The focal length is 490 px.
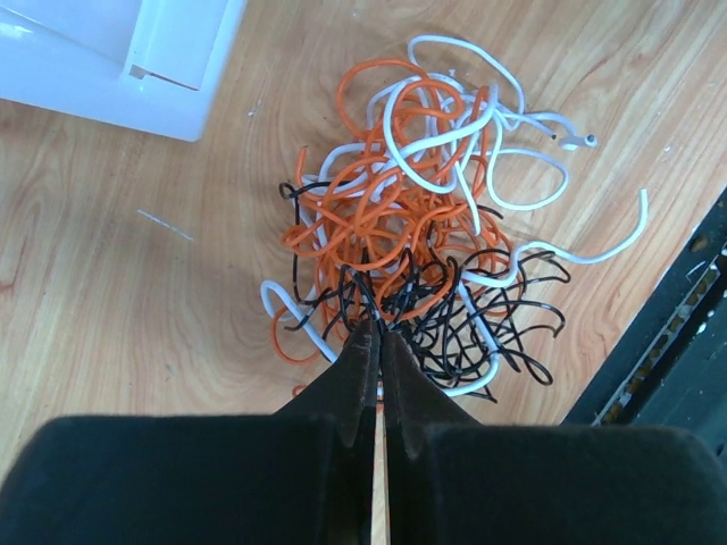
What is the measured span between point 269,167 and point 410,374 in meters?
0.11

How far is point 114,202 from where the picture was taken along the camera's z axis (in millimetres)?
185

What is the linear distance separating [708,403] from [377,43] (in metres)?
0.25

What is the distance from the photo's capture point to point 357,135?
0.18 meters

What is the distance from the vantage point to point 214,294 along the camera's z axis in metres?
0.20

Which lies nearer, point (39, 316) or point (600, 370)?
point (39, 316)

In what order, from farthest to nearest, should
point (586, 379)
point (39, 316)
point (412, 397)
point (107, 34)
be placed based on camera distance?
point (586, 379) → point (39, 316) → point (107, 34) → point (412, 397)

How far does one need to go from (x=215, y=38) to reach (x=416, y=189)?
0.240 ft

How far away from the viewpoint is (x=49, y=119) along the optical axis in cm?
17.3

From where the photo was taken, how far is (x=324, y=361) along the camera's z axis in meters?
0.22

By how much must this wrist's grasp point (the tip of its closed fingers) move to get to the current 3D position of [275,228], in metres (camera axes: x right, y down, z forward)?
(-0.040, -0.037, 0.047)

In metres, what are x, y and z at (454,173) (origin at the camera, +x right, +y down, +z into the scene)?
(0.029, -0.031, 0.152)

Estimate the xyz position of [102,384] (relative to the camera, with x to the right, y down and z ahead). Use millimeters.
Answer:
(-110, 47, 209)

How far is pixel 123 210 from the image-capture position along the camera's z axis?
0.19 metres

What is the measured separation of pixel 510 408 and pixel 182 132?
0.634 feet

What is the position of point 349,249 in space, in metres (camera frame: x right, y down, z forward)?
(-0.005, -0.008, 0.164)

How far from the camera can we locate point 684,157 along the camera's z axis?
208 millimetres

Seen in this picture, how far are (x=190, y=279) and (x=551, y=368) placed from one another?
0.566 ft

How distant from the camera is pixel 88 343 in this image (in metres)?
0.20

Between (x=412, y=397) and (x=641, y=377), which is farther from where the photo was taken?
(x=641, y=377)

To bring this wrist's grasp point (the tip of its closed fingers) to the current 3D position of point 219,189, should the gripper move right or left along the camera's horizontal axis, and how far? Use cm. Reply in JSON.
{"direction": "left", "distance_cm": 6.0}

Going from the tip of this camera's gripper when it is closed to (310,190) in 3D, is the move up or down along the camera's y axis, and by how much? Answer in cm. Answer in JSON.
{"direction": "up", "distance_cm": 5.1}

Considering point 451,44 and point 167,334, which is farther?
point 167,334

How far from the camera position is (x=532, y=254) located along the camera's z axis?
0.21 metres

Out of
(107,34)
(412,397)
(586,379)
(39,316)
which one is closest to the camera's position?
(412,397)

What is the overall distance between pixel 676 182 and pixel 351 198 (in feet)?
0.49

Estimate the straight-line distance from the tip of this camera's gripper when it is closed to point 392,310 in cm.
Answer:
1.6
